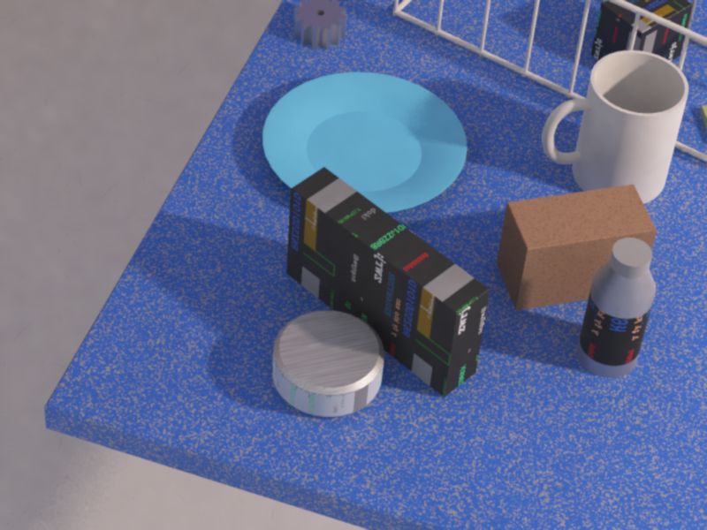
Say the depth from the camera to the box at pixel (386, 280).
1.43 m

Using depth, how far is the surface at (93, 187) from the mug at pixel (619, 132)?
1.19 m

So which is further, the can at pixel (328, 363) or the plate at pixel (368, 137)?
the plate

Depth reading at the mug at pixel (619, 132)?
1.55 m

